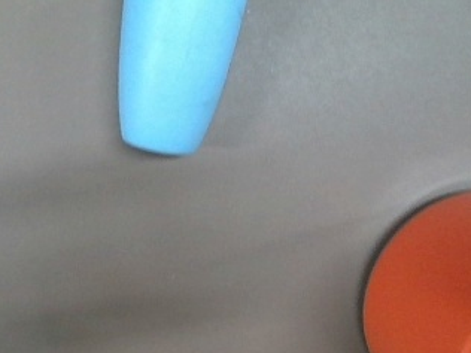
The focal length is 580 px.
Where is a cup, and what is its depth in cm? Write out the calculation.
Pixel: (178, 60)
Opposite edges: (119, 53), (226, 75)
Size in the image = sqrt((226 - 119)^2 + (75 - 53)^2) = 109 px
True size: about 6.9 cm
Distance = focal length * true size / size in the image = 580 * 6.9 / 109 = 36.7 cm
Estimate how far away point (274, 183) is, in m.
0.43
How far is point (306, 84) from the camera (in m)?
0.42
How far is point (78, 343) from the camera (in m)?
0.47
